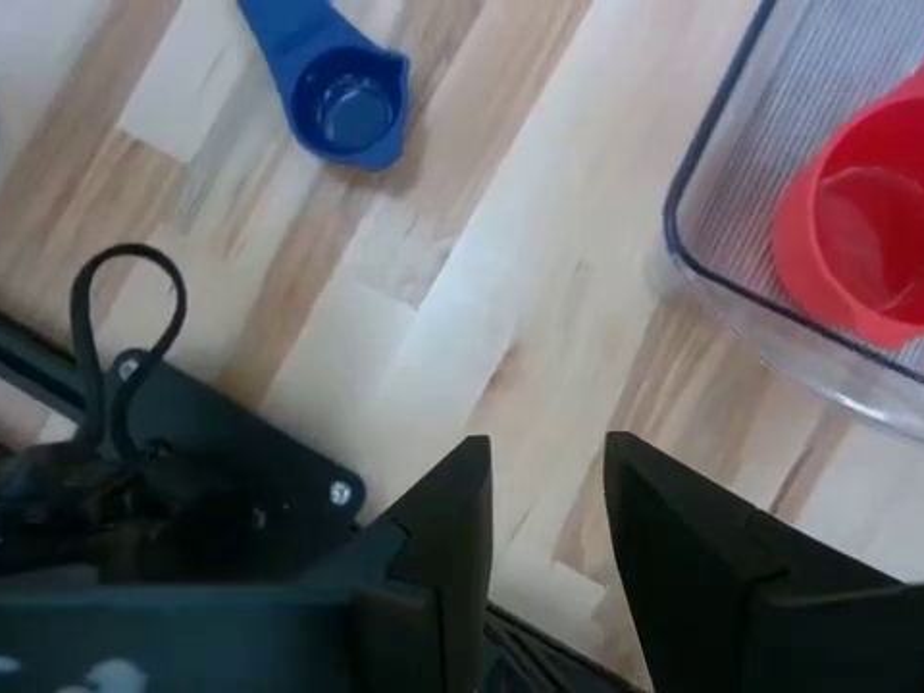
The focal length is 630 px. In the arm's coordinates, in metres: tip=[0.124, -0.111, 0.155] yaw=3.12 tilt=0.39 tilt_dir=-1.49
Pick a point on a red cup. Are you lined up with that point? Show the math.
Red cup: at (921, 210)
Spot straight below the gripper: (530, 411)
Offset right in the picture ≈ 0.161 m
Offset up in the picture ≈ 0.083 m
Picture right, in the arm's axes = (cos(yaw), sin(yaw)) = (cos(3.12), sin(3.12)) = (-1.000, 0.022)
Picture up, in the arm's axes = (-sin(yaw), cos(yaw)) = (-0.022, -1.000)
Move = offset right × picture right + offset up × picture up = 0.161 × (-1.000, 0.022) + 0.083 × (-0.022, -1.000) = (-0.163, -0.079) m
New position = tip + move = (0.124, -0.111) + (-0.163, -0.079) = (-0.039, -0.190) m
Length of the move = √((-0.163)² + (-0.079)²) = 0.181 m
Lined up (within 0.02 m)? 0.181 ≥ 0.02, so no
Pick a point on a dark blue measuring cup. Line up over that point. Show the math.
Dark blue measuring cup: at (339, 77)
Spot straight below the gripper: (530, 411)
Offset right in the picture ≈ -0.084 m
Offset up in the picture ≈ 0.150 m
Picture right, in the arm's axes = (cos(yaw), sin(yaw)) = (cos(3.12), sin(3.12)) = (-1.000, 0.022)
Picture up, in the arm's axes = (-sin(yaw), cos(yaw)) = (-0.022, -1.000)
Move = offset right × picture right + offset up × picture up = -0.084 × (-1.000, 0.022) + 0.150 × (-0.022, -1.000) = (0.081, -0.152) m
New position = tip + move = (0.124, -0.111) + (0.081, -0.152) = (0.205, -0.263) m
Length of the move = √(0.081² + (-0.152)²) = 0.172 m
Lined up to begin with (within 0.02 m)? 0.172 ≥ 0.02, so no
